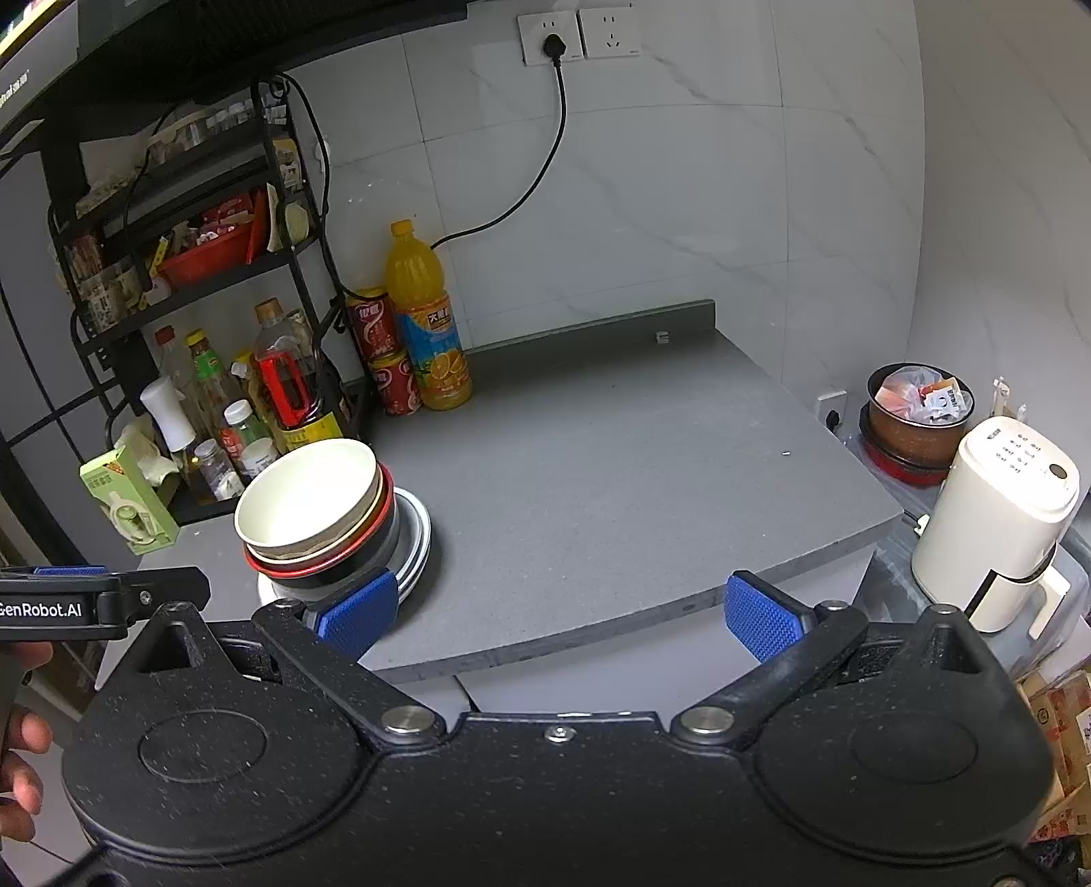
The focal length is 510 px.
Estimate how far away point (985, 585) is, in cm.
47.0
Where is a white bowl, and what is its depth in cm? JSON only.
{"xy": [312, 494], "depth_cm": 46.4}
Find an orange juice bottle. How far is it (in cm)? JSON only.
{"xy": [414, 272], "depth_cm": 60.9}
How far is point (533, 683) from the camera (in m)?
0.463
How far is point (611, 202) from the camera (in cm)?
68.3
